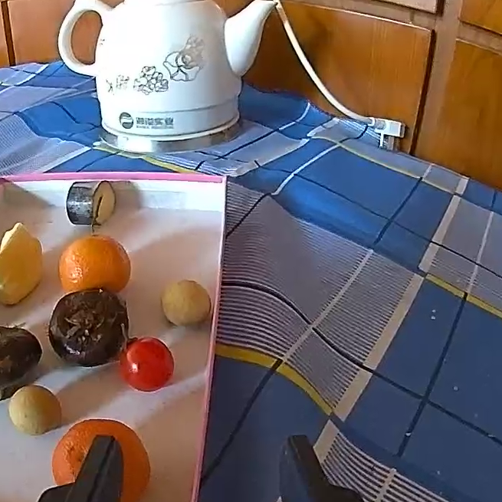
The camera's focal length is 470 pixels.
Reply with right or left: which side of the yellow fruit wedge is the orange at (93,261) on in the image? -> right
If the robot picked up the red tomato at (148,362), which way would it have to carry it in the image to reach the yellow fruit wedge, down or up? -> up
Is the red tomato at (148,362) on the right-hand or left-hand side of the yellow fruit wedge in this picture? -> right
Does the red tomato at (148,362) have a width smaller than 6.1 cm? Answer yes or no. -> yes
